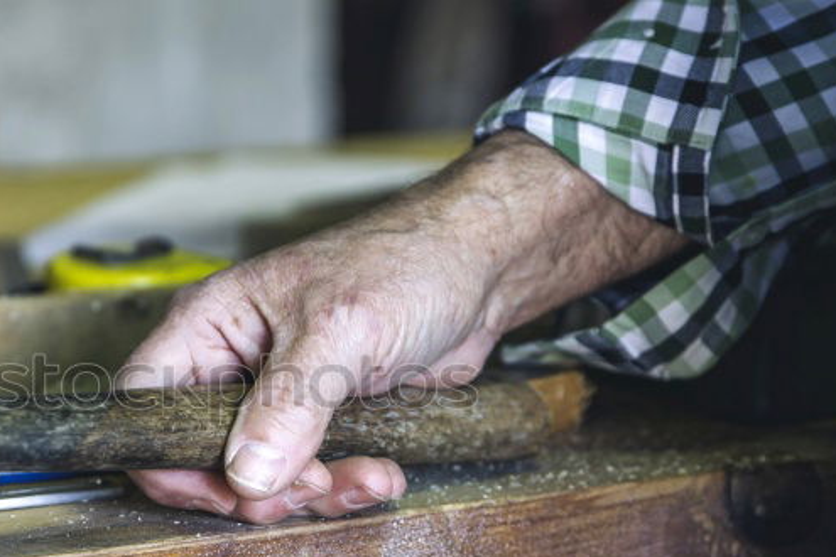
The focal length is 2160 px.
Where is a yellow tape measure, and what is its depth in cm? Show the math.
Location: (129, 267)
Edge pixels: (44, 270), (230, 262)
Apparent size = sqrt((230 - 44)^2 + (270 - 262)^2) = 186 px
Real size ≈ 9.1 cm
Distance from the camera = focal length * real size / apparent size = 2160 * 9.1 / 186 = 105.7 cm
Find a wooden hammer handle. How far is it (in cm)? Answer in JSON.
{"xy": [215, 412], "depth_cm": 81.0}
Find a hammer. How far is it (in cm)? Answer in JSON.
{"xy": [95, 432], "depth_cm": 77.7}
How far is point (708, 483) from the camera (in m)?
0.873
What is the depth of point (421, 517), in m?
0.827
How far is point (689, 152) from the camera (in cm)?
92.4
